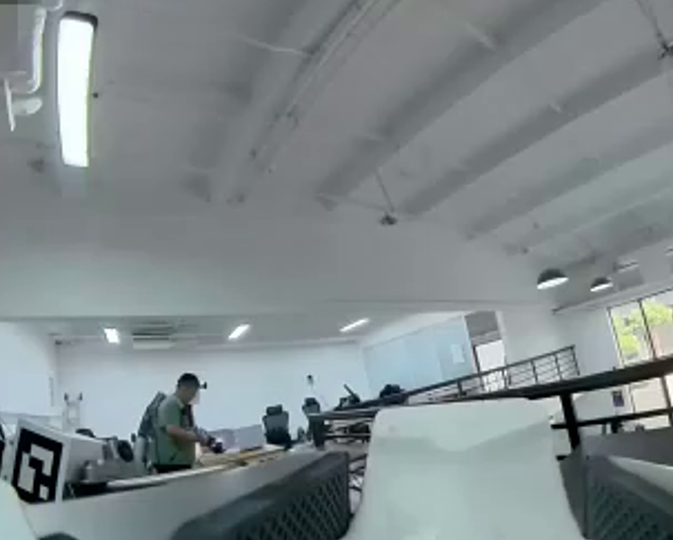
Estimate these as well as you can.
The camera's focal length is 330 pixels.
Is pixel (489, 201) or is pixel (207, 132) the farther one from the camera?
Pixel (489, 201)

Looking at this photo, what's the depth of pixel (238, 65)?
Approx. 9.0 feet

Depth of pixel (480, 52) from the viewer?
Approx. 8.7 feet

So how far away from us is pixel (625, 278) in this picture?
Approx. 18.5 feet

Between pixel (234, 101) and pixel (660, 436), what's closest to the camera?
Pixel (660, 436)

